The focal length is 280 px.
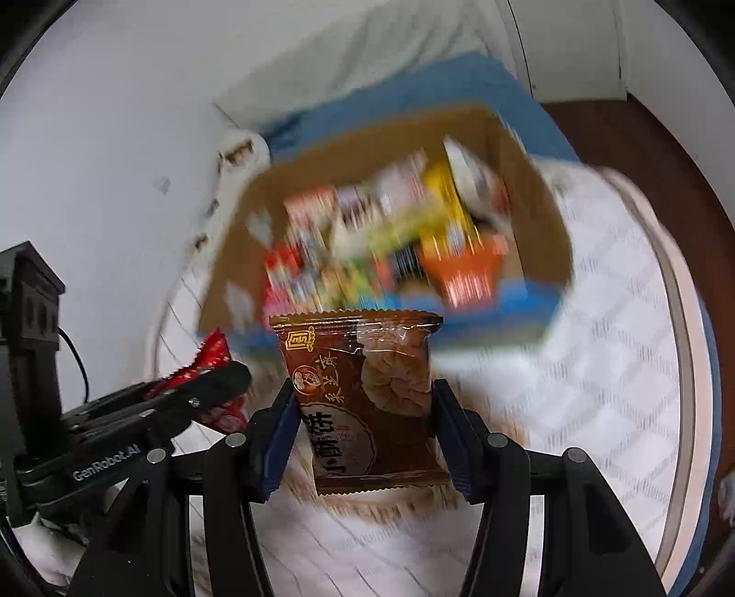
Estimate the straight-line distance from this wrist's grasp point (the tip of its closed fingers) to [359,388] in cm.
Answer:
3.5

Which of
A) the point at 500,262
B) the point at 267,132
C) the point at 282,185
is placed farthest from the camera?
the point at 267,132

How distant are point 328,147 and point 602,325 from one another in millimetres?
361

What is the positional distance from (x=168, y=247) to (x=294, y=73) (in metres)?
1.09

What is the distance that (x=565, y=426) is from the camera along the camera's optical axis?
20.4 centimetres

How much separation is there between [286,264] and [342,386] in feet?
0.86

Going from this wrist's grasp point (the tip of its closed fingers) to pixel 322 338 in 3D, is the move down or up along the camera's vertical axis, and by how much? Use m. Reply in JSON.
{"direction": "up", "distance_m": 0.027}

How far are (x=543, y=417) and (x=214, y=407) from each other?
0.879ft

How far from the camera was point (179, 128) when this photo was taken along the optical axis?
0.96 meters

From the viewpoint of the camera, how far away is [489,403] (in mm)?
240

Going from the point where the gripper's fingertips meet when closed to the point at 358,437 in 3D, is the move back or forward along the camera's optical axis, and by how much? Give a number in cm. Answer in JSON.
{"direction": "back", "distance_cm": 3.0}

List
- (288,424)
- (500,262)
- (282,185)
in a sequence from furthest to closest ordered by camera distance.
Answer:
(282,185) > (500,262) > (288,424)

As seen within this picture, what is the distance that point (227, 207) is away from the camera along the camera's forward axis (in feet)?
3.65

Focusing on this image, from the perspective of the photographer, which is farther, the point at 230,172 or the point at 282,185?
the point at 230,172

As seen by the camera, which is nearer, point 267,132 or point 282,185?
point 282,185

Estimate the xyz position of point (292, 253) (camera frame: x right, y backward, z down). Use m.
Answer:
(-0.090, -0.334, -0.070)

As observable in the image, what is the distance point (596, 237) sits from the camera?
0.23 metres

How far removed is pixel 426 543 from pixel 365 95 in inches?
63.58

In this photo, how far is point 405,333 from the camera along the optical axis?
0.310 ft

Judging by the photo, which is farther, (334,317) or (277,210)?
(277,210)

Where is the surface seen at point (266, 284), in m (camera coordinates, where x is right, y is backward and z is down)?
(-0.122, -0.332, -0.033)

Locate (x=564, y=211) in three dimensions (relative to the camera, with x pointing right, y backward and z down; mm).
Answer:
(234, -259, -119)

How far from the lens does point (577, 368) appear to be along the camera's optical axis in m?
0.21

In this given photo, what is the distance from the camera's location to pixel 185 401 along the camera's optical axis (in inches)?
4.31

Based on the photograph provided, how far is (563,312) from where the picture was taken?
0.23 meters

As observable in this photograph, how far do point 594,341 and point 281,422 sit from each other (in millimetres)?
280

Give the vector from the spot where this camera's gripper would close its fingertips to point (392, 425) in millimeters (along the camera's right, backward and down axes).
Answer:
(8, 32, 5)
